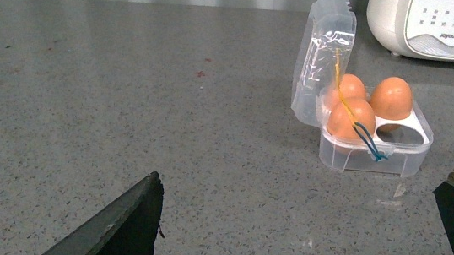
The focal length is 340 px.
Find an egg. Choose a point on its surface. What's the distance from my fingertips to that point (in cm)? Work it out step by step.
Where the fingertips would meet: pixel (299, 185), depth ≈ 10.2 cm
Egg: pixel (391, 100), depth ≈ 32.7 cm
Ahead = object depth - fingertip depth = 32.7 - 10.2 = 22.5 cm
Right of the fingertips ≈ 10.9 cm
Down from the fingertips ≈ -3.4 cm
Straight-line distance = sqrt(ahead^2 + right^2 + down^2) = sqrt(22.5^2 + 10.9^2 + (-3.4)^2) = 25.2 cm
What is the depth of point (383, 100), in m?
0.331
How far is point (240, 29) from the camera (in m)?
0.648
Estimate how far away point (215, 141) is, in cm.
34.0
